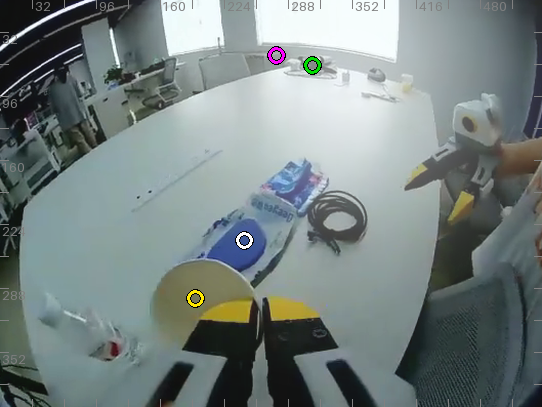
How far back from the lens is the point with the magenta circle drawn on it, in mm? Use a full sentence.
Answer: The estimated depth of the point with the magenta circle drawn on it from the camera is 2102 mm.
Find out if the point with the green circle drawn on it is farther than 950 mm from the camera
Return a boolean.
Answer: True
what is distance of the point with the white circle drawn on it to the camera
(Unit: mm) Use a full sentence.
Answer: Along the camera's viewing axis, the point with the white circle drawn on it is 348 mm out.
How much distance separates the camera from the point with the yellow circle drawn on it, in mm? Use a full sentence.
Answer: Looking through the camera, the point with the yellow circle drawn on it is about 125 mm away.
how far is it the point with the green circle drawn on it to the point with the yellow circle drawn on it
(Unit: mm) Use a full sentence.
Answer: The point with the green circle drawn on it and the point with the yellow circle drawn on it sit about 1736 mm from each other.
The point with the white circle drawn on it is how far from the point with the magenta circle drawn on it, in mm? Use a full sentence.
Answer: The point with the magenta circle drawn on it and the point with the white circle drawn on it sit about 2515 mm from each other.
